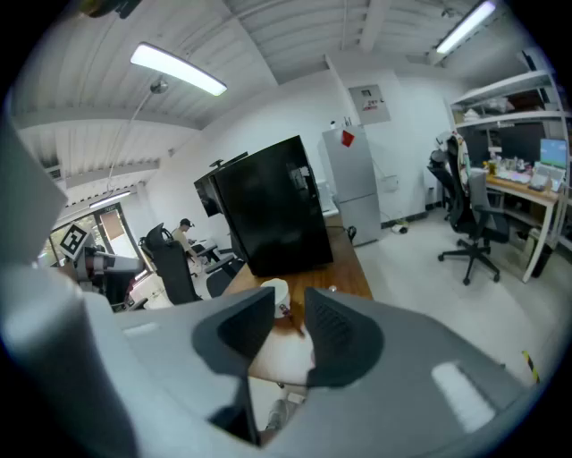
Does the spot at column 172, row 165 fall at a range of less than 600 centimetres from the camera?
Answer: yes
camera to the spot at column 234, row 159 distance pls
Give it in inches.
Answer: about 70.1 inches
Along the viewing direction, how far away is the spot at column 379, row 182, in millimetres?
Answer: about 1653 millimetres
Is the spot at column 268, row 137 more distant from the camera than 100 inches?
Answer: no
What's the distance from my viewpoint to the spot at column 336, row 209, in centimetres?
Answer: about 107.9 centimetres
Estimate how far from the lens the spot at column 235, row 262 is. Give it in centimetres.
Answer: about 145.5 centimetres
